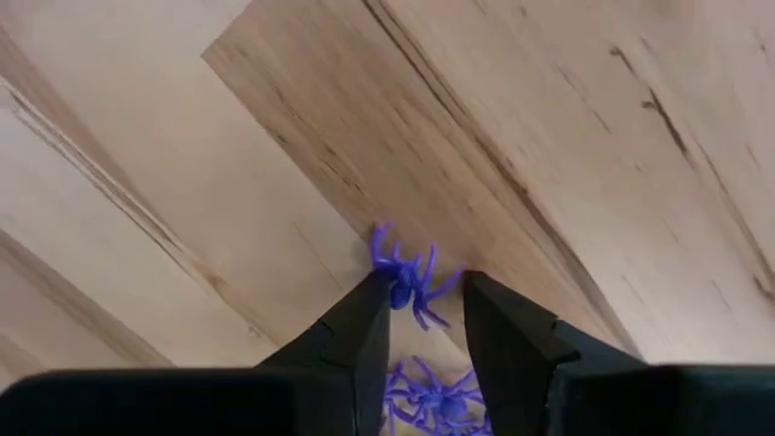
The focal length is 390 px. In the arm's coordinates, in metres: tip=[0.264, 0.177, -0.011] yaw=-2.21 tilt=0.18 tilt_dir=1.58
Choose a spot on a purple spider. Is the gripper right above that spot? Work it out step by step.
Purple spider: at (406, 277)
Where the gripper would land: (433, 284)
Gap right in the image ~ -0.007 m
Gap up in the image ~ 0.004 m
Image right, in the arm's axes = (cos(yaw), sin(yaw)) = (cos(-2.21), sin(-2.21)) = (-0.597, -0.803)
Image up, in the arm's axes = (-sin(yaw), cos(yaw)) = (0.803, -0.597)
Move = gap right * image right + gap up * image up = -0.007 * (-0.597, -0.803) + 0.004 * (0.803, -0.597) = (0.007, 0.003) m
Goal = tip + move = (0.264, 0.177) + (0.007, 0.003) = (0.271, 0.180) m
Length of the move = sqrt(0.007**2 + 0.003**2) = 0.008 m
Lined up (within 0.02 m)? 0.008 < 0.02, so yes
